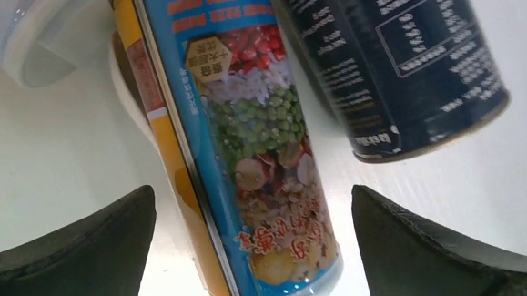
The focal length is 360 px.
**Question:** To move the dark can at (391, 42) toward the frame edge it is already nearest, should the wrist yaw left or right?
A. right
B. left
**Answer:** B

**Question:** Which side of centre would the dark can at (391, 42) appear on in a copy of this photo wrongly mirrored left-to-right once, left or right?
A. right
B. left
**Answer:** B

**Question:** If y increases upward from the bottom of the image, is the y of the blue can at (246, 133) minus the y of the dark can at (391, 42) positive or negative?
A. positive
B. negative
**Answer:** B

